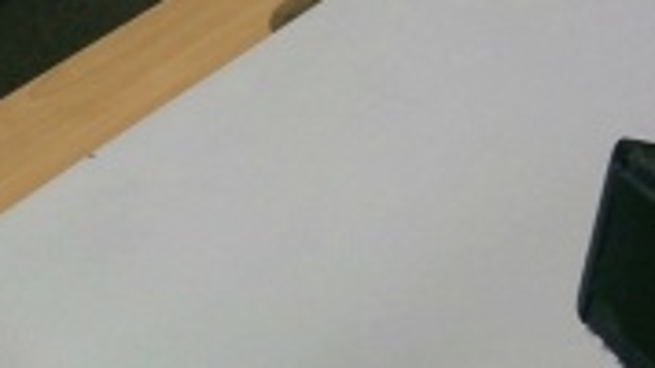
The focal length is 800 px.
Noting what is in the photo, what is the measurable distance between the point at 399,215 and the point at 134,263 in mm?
101

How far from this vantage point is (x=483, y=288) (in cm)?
28.3

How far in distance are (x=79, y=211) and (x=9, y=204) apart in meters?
0.055

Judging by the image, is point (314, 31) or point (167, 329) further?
point (314, 31)

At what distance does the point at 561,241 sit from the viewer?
0.296 meters

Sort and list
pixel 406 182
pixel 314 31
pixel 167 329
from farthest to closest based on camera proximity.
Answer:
1. pixel 314 31
2. pixel 406 182
3. pixel 167 329

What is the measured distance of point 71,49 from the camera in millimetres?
1519

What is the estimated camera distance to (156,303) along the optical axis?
0.284 meters

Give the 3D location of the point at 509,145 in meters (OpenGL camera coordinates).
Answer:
(0.068, 0.015, -0.330)

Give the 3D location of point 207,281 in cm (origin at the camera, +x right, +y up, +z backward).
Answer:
(-4.5, -3.6, -29.0)

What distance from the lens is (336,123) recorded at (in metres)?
0.345

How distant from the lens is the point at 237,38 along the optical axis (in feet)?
1.402

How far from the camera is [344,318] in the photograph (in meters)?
0.277

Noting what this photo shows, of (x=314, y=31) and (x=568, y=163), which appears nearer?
(x=568, y=163)

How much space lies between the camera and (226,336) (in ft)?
0.896

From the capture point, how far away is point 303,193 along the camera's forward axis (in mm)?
318

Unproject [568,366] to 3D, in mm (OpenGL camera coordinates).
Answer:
(71, -56, -261)

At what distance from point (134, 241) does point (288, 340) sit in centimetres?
7.7

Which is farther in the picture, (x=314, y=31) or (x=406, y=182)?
(x=314, y=31)

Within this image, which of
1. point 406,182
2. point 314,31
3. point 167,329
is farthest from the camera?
point 314,31

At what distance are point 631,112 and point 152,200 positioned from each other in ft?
0.623

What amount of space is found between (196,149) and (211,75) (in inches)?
1.96
